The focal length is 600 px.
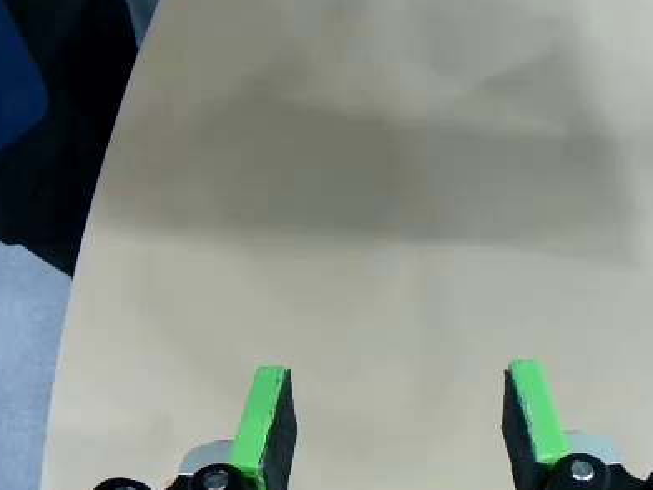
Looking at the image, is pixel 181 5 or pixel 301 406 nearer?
pixel 301 406

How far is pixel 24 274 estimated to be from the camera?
142.3cm

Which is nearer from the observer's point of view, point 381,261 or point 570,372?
point 570,372

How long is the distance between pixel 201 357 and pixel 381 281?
0.417 feet

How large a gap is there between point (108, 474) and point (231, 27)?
363 mm

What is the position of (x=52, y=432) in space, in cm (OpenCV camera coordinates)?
(-19.0, 12.7, 37.2)

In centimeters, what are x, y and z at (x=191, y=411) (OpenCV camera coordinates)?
(-8.7, 10.5, 36.9)

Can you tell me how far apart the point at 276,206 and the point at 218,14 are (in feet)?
0.663

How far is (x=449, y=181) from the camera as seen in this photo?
0.413m

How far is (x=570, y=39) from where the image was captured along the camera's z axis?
45.3 centimetres

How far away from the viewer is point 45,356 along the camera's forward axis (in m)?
1.333

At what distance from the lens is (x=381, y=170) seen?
0.421 metres

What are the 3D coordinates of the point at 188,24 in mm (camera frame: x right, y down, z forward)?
(-125, -192, 498)

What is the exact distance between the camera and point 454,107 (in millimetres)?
435

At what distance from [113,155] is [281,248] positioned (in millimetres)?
161

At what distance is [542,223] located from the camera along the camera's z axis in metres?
0.393

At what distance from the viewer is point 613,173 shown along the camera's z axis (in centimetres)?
40.2

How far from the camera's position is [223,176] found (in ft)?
1.419

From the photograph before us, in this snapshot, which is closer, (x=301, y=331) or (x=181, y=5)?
(x=301, y=331)

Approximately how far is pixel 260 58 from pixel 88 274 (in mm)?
216

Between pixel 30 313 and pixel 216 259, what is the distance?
1190 mm

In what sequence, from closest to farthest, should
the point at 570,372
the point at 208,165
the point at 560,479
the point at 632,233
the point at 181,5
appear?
1. the point at 560,479
2. the point at 570,372
3. the point at 632,233
4. the point at 208,165
5. the point at 181,5

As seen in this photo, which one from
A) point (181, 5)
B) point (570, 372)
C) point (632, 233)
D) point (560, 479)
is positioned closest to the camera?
point (560, 479)
